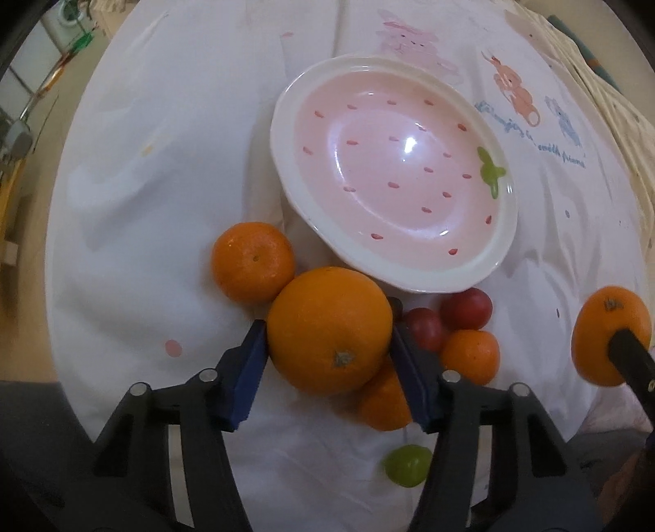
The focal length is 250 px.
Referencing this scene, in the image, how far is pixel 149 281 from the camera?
0.377ft

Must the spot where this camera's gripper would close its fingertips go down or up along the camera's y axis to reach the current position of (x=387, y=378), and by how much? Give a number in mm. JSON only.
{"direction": "down", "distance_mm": 23}

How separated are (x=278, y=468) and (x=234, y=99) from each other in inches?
9.50

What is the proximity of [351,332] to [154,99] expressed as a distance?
20.5 cm

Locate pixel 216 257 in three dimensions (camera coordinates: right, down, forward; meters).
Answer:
(-0.054, -0.003, 0.114)

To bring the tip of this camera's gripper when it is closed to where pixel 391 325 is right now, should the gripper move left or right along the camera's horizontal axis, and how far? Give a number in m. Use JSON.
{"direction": "right", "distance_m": 0.028}

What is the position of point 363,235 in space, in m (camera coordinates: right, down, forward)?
(0.021, -0.016, 0.151)

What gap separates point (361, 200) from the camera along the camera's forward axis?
16.4cm

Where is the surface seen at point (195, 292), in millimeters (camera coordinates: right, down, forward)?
(-73, 16, 124)

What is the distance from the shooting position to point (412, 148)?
0.181 metres

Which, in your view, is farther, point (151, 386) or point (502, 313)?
point (502, 313)

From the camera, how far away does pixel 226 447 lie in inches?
4.11

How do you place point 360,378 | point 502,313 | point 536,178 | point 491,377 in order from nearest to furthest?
point 360,378 → point 491,377 → point 502,313 → point 536,178

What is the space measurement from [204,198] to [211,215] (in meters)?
0.012

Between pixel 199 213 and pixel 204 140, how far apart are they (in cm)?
5.0

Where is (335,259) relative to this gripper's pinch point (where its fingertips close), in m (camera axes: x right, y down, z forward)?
(0.004, -0.036, 0.016)

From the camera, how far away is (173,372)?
11.0 cm

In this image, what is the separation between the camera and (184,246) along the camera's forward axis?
0.125 meters

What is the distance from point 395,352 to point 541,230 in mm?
219

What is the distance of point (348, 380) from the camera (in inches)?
3.92

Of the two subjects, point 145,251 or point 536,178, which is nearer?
point 145,251

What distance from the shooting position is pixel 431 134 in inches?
7.37

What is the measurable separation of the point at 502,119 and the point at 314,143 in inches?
8.98

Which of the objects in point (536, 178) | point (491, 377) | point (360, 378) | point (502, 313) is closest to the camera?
point (360, 378)

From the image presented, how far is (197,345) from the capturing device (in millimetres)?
118

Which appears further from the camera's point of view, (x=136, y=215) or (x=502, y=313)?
(x=502, y=313)

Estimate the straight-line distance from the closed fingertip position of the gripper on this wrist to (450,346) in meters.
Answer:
0.075
